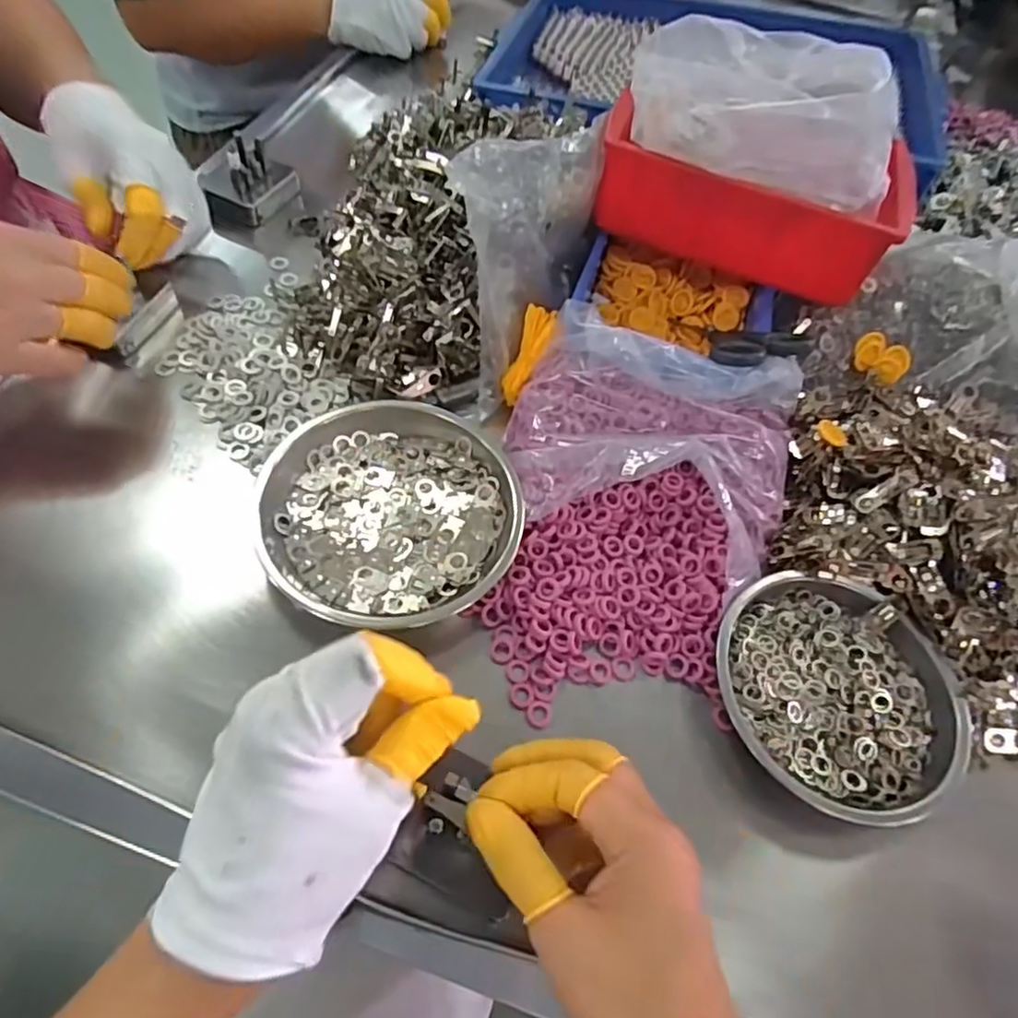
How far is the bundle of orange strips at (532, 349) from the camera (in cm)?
43.4
